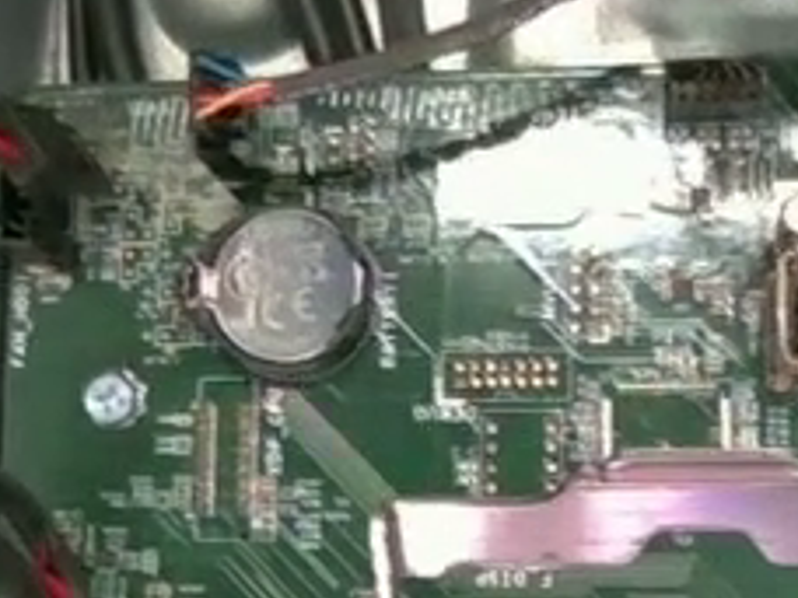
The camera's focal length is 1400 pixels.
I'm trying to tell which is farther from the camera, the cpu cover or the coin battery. The coin battery.
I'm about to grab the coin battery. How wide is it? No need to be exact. 22 mm.
